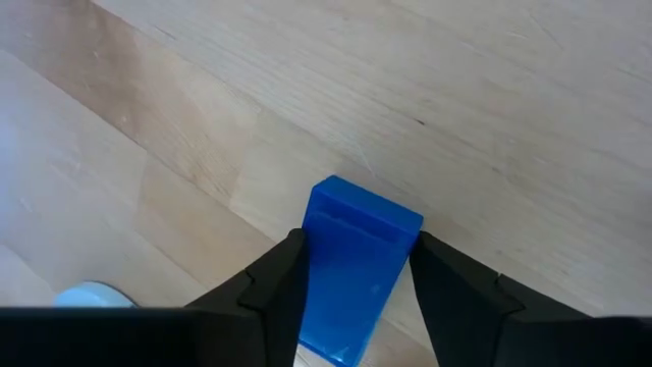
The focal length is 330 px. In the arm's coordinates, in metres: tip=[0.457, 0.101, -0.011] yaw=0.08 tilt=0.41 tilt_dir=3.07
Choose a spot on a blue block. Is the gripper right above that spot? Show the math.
Blue block: at (356, 266)
Going straight down, the gripper lands at: (359, 244)
Offset right in the image ≈ 0.004 m
Offset up in the image ≈ 0.001 m
Image right, in the arm's axes = (cos(yaw), sin(yaw)) = (cos(0.08), sin(0.08)) = (0.997, 0.080)
Image up, in the arm's axes = (-sin(yaw), cos(yaw)) = (-0.080, 0.997)
Move = offset right * image right + offset up * image up = 0.004 * (0.997, 0.080) + 0.001 * (-0.080, 0.997) = (0.004, 0.001) m
Goal = tip + move = (0.457, 0.101) + (0.004, 0.001) = (0.461, 0.102) m
Distance to move = sqrt(0.004^2 + 0.001^2) = 0.004 m
Lined up (within 0.02 m)? 0.004 < 0.02, so yes
